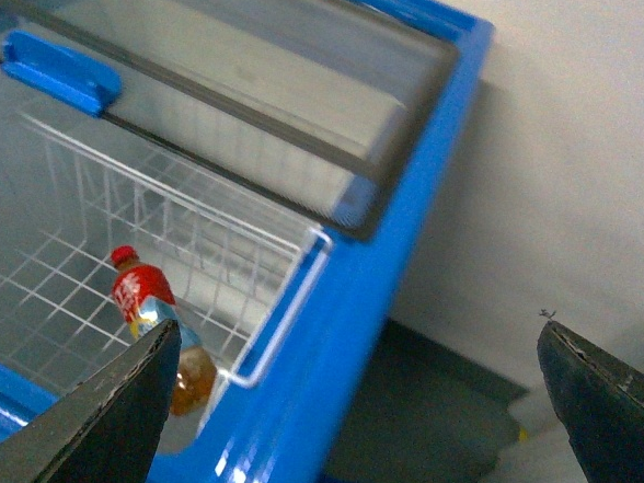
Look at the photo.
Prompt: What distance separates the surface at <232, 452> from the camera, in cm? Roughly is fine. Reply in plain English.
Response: Relative to the camera, the surface at <232, 452> sits at a depth of 22 cm.

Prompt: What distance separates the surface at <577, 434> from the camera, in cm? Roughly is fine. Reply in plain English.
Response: Relative to the camera, the surface at <577, 434> sits at a depth of 9 cm.

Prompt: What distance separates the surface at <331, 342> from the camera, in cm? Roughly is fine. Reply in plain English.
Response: Relative to the camera, the surface at <331, 342> sits at a depth of 25 cm.

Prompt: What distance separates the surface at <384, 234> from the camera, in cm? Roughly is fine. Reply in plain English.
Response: Relative to the camera, the surface at <384, 234> sits at a depth of 30 cm.

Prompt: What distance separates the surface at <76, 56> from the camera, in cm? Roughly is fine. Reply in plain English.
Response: Relative to the camera, the surface at <76, 56> sits at a depth of 32 cm.

